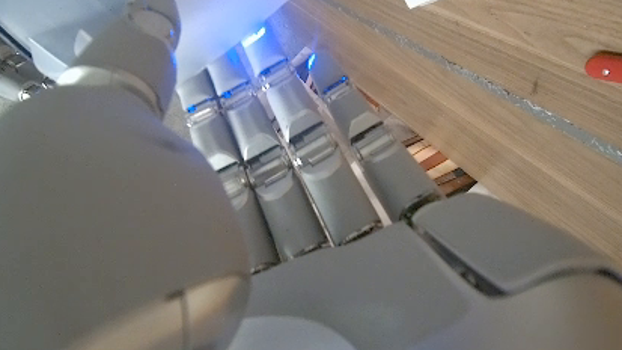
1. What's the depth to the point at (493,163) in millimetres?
I'd say 528 millimeters.
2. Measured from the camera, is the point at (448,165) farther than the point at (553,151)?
Yep
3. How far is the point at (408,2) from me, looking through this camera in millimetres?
That's 426 millimeters.
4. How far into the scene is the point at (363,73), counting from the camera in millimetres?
About 743 millimeters from the camera.
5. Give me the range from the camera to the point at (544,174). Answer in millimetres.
I'd say 433 millimeters.
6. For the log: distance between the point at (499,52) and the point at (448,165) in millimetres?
The distance is about 340 millimeters.
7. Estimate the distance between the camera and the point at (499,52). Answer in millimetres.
Around 353 millimeters.
